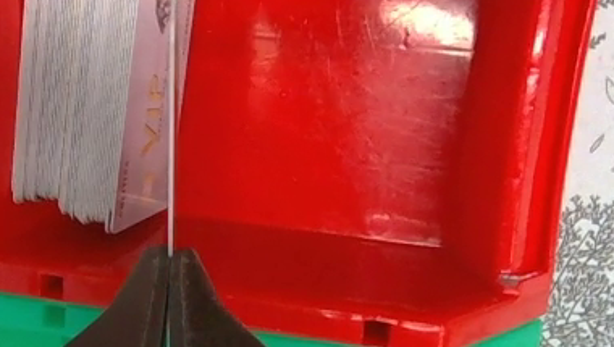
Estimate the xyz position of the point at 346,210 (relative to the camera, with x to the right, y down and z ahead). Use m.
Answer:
(0.013, 0.013, 0.259)

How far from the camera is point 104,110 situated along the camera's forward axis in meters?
0.196

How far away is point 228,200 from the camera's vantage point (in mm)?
259

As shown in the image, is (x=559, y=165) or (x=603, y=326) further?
(x=603, y=326)

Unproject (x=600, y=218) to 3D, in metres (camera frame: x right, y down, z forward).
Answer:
(0.100, 0.016, 0.263)

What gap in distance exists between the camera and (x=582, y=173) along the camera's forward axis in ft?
0.855

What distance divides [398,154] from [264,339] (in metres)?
0.094

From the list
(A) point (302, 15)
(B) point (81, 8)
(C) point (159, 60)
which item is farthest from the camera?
(A) point (302, 15)

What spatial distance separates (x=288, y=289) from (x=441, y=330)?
4.1 cm

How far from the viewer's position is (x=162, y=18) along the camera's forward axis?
0.211 metres

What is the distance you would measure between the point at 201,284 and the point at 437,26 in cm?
16.6

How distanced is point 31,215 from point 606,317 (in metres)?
0.204

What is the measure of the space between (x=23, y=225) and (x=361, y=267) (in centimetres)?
10.7

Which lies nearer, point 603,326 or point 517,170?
point 517,170

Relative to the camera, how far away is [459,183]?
0.251m

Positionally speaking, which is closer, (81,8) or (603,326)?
(81,8)

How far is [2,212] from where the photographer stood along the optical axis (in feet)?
0.640

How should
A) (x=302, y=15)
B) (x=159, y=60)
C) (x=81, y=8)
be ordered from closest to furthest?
1. (x=81, y=8)
2. (x=159, y=60)
3. (x=302, y=15)

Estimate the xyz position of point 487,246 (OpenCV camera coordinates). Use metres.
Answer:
(0.053, 0.022, 0.226)

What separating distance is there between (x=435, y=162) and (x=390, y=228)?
1.11 inches

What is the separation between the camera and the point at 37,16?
0.191 metres

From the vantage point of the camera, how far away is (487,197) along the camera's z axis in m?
0.228

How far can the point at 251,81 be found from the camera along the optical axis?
9.98 inches
